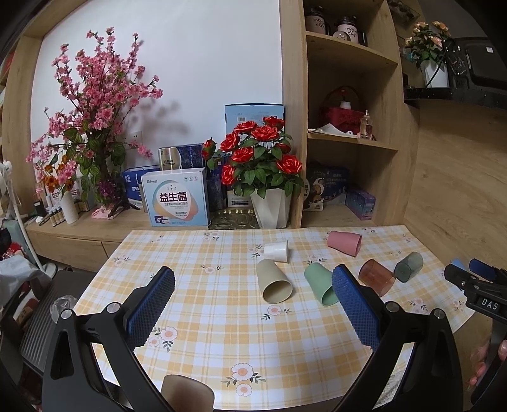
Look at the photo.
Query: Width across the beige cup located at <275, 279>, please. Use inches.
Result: 2.5 inches
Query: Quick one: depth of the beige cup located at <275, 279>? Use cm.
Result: 39.8 centimetres
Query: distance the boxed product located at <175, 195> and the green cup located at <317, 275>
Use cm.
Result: 60.8 centimetres
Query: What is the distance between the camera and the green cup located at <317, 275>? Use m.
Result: 0.423 metres
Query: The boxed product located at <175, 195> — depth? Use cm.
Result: 74.9 centimetres
